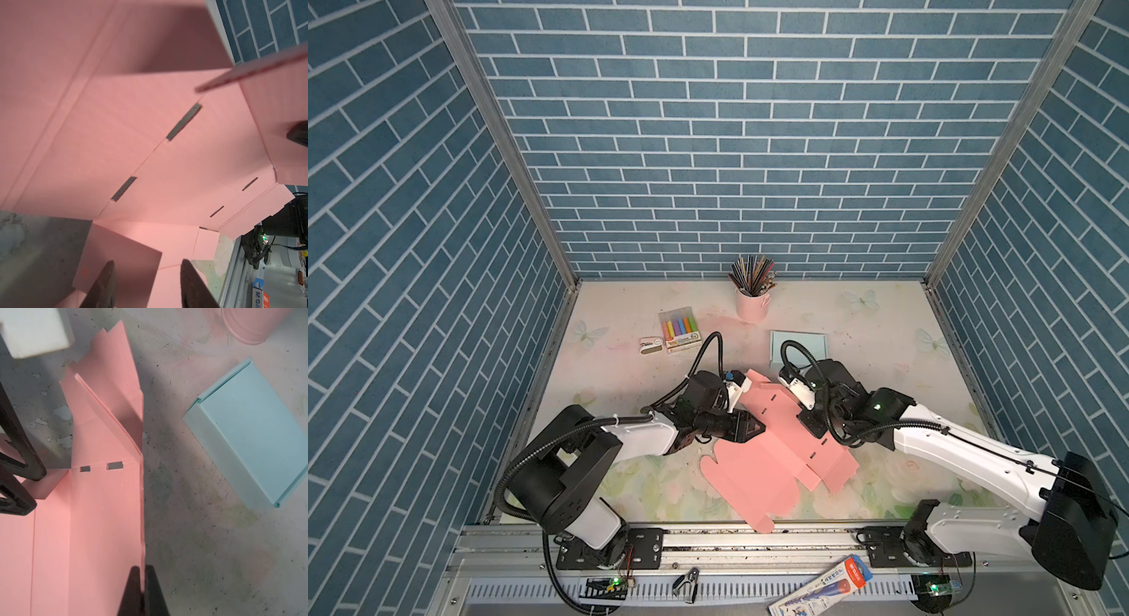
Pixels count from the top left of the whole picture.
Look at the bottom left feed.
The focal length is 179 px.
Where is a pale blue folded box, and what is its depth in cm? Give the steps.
Location: (252, 431)
Edge pixels: (212, 385), (292, 491)
Span in pixels = √((292 - 212)² + (491 - 385)²) = 133 px
Physical span ≈ 15.2 cm
Depth = focal length × physical span / span in pixels = 179 × 15.2 / 133 = 20.5 cm
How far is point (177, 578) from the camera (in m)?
0.216
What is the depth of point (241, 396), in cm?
22.3
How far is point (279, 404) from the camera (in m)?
0.232
